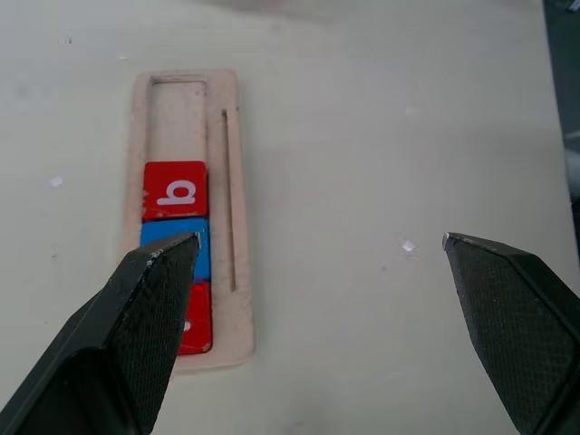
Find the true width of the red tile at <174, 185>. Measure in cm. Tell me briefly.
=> The breadth of the red tile at <174, 185> is about 3.1 centimetres.
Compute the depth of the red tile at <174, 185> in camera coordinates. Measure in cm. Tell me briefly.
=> Relative to the camera, the red tile at <174, 185> sits at a depth of 17.6 centimetres.
